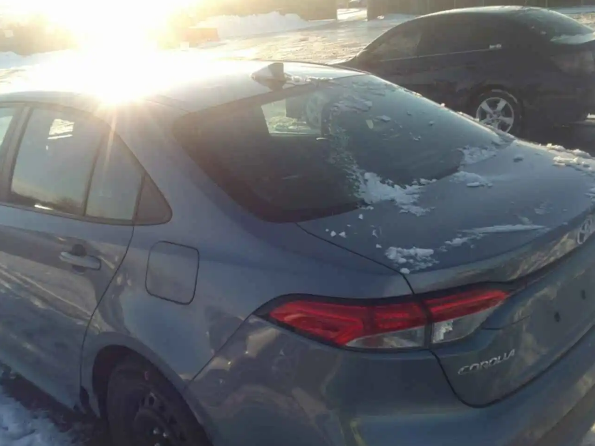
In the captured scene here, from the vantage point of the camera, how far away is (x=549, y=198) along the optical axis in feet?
7.94

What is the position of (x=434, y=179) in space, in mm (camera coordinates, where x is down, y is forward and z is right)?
(-161, 2551, 504)

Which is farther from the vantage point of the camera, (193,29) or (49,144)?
(193,29)

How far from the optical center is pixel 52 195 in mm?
2923

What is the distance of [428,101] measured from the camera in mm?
3449

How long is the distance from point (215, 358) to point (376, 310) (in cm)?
56

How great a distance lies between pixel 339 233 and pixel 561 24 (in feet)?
23.0

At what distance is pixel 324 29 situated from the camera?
37158mm

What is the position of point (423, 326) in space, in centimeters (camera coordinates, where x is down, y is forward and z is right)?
(29, 191, 35)

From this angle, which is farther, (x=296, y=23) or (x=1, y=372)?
(x=296, y=23)

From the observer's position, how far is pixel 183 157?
247 centimetres

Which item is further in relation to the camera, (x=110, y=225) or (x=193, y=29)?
(x=193, y=29)

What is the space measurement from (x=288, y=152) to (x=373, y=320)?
35.6 inches

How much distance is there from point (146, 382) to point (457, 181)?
1.35 metres

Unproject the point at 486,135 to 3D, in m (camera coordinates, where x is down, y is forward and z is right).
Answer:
(-0.39, 3.13, 0.84)

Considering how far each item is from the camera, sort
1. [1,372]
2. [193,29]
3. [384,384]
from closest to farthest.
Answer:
[384,384]
[1,372]
[193,29]

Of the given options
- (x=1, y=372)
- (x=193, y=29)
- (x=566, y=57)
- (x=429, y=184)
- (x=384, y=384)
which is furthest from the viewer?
(x=193, y=29)

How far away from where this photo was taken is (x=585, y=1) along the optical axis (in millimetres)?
32865

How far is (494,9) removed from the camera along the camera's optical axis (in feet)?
27.7

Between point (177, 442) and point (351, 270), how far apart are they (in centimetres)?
100

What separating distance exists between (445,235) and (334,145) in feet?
2.54

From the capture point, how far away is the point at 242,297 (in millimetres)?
2058

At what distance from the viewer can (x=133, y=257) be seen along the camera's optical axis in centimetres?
242
